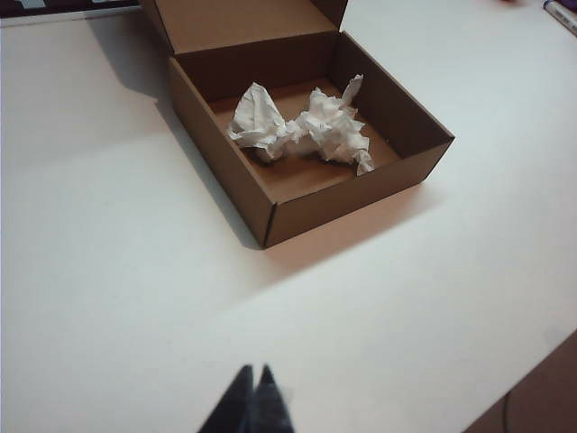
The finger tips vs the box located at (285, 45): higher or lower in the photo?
Lower.
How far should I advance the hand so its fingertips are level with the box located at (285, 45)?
Roughly 15.9 in.
